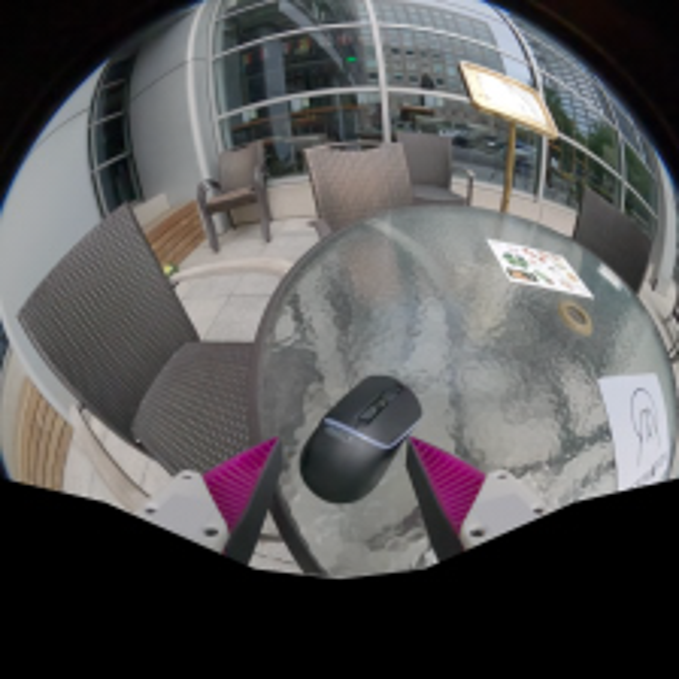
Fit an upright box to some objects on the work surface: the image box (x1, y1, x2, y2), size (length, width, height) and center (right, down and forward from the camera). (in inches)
1. black computer mouse: [300, 376, 421, 503], [4.3, 2.2, 1.6], [0.7, 3.1, 7.7] in

